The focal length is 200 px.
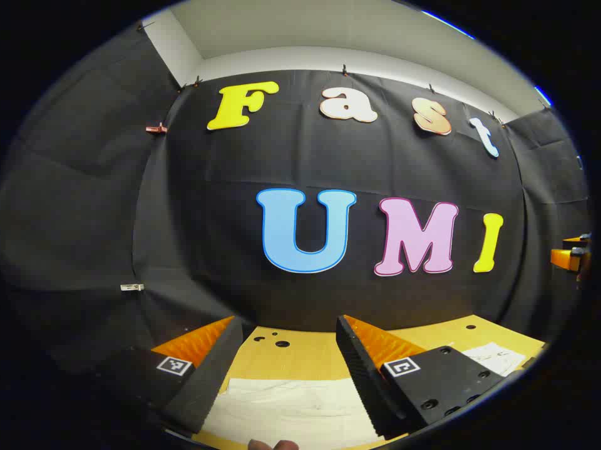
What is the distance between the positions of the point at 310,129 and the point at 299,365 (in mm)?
889

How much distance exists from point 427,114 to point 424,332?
102.8cm

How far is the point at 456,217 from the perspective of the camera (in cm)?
58.6

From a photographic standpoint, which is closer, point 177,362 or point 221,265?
point 177,362

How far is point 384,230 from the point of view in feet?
2.08

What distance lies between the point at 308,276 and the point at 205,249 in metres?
0.38

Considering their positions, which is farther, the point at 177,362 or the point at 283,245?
the point at 283,245

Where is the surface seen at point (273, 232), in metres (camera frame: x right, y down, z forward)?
(-0.087, 0.026, 0.637)

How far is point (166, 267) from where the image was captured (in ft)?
2.03

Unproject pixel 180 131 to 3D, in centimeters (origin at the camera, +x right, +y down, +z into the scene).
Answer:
(-50.9, -46.5, 66.3)

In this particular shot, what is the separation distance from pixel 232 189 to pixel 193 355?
638 millimetres

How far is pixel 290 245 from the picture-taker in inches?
25.08

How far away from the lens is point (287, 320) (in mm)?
687

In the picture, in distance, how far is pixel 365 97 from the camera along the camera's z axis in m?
0.63

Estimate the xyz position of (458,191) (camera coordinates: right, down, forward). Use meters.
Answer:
(0.597, -0.145, 0.572)

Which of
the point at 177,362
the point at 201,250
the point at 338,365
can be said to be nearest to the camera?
the point at 177,362

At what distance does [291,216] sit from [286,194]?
85 millimetres

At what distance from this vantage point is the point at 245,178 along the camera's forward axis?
0.64m

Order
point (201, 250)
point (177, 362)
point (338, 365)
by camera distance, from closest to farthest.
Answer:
point (177, 362), point (338, 365), point (201, 250)

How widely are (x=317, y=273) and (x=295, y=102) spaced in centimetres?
73.0

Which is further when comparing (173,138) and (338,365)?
(173,138)

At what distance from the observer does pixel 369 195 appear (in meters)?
0.63

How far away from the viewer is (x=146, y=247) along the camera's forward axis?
60.3 cm
